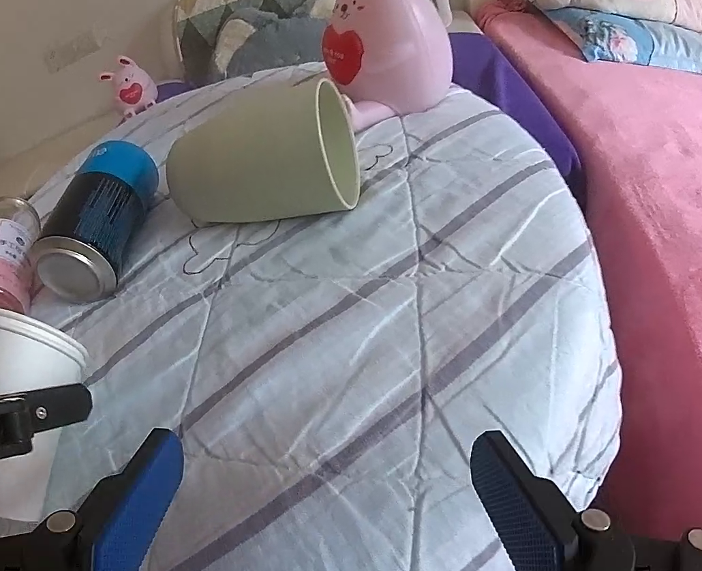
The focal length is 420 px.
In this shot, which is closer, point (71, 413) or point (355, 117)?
point (71, 413)

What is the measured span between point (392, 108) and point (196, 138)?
15.6 cm

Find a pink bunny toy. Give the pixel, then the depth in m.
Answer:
[388, 42], 0.263 m

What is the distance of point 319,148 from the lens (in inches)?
7.66

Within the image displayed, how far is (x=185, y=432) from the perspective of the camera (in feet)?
0.54

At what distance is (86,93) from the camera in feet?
3.87

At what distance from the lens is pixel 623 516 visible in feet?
1.23

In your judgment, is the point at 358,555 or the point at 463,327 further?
the point at 463,327

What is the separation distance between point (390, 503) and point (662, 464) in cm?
37.8

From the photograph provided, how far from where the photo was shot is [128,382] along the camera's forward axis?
190mm

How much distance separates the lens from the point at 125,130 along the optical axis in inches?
16.57

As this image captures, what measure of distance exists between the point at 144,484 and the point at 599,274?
0.745ft

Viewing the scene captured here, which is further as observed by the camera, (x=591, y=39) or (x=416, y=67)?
(x=591, y=39)

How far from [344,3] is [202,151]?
16.6cm

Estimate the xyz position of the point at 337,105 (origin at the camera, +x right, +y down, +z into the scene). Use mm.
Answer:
(-7, -106, 232)

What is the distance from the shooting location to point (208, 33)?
88.1 centimetres

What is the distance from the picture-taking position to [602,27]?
658 millimetres

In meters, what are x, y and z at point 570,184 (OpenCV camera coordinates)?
(0.299, -0.143, 0.510)
